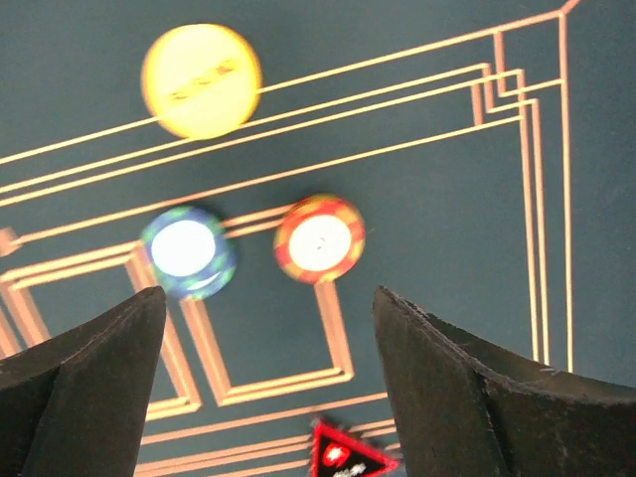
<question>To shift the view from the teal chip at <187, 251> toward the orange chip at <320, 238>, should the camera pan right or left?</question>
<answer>Right</answer>
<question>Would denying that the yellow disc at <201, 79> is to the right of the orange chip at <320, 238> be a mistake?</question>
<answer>No</answer>
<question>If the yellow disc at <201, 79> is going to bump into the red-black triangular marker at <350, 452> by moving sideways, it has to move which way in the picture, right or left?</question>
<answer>Right</answer>
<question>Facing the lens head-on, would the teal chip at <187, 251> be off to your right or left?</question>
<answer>Right</answer>
